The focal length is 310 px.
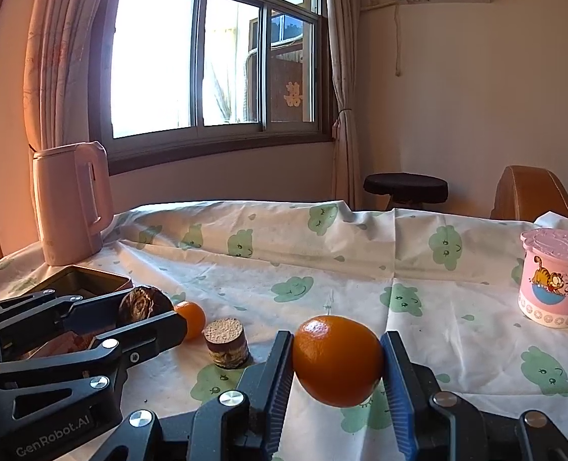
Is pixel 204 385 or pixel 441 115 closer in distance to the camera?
pixel 204 385

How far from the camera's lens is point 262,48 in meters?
1.766

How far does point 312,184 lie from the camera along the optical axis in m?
2.275

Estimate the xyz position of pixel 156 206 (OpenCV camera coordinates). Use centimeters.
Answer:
(-25.0, -5.0, 57.0)

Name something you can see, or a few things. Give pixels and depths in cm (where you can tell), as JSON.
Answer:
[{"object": "stool", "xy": [405, 187], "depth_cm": 189.6}, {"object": "pink cartoon cup", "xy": [561, 283], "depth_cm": 20.2}, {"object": "small cork-topped jar", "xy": [227, 343], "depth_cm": 22.5}, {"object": "small orange", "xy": [191, 318]}, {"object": "pink kettle", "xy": [72, 202], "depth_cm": 47.4}]

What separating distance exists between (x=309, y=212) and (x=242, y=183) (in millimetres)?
1386

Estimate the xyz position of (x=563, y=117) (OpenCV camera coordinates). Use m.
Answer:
(1.918, -0.893, 1.418)

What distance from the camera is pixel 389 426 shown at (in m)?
0.160

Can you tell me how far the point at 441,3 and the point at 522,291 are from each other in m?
2.605

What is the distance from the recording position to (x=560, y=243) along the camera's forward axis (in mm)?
228

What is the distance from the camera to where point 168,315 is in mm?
147

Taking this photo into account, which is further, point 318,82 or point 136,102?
point 318,82

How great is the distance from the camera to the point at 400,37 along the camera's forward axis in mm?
2071

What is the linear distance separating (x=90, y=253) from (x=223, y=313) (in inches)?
15.11

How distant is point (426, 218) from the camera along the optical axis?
393mm

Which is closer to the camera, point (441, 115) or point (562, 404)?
point (562, 404)

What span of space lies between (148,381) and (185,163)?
4.573 ft

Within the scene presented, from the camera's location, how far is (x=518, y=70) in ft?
5.079
